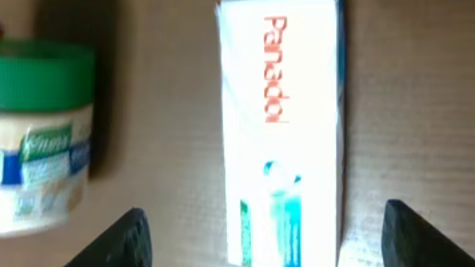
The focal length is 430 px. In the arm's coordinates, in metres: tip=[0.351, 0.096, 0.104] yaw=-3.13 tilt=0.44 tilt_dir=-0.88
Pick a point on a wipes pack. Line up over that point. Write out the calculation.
Wipes pack: at (280, 30)
Where the gripper would land: (320, 148)
Offset right in the image ≈ -0.017 m
Offset up in the image ≈ 0.050 m
Image right, in the arm's axes = (cos(yaw), sin(yaw)) = (cos(-3.13), sin(-3.13)) = (-1.000, -0.012)
Image up, in the arm's axes = (-sin(yaw), cos(yaw)) = (0.012, -1.000)
Move = offset right × image right + offset up × image up = -0.017 × (-1.000, -0.012) + 0.050 × (0.012, -1.000) = (0.018, -0.050) m
Target = tip + move = (0.351, 0.096) + (0.018, -0.050) = (0.369, 0.046) m
Length of the move = √(0.018² + (-0.050)²) = 0.053 m
Already lined up (within 0.02 m)? 0.053 ≥ 0.02, so no
